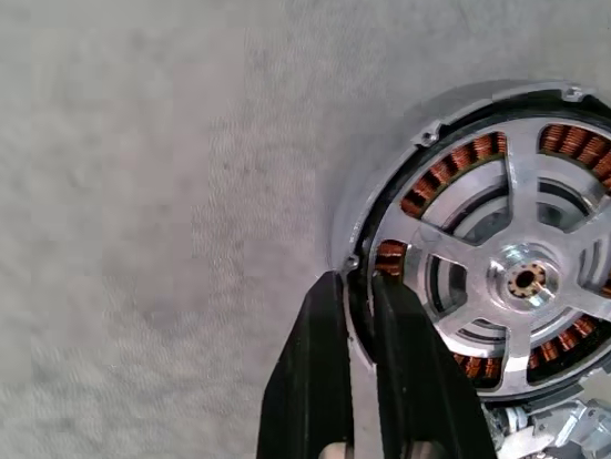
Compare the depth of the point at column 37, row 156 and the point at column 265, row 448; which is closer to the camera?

the point at column 265, row 448

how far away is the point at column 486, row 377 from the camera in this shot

about 11.8 centimeters

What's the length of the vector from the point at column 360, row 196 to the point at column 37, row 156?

about 8.1 centimeters

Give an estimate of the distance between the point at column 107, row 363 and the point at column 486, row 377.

about 10.4 centimeters

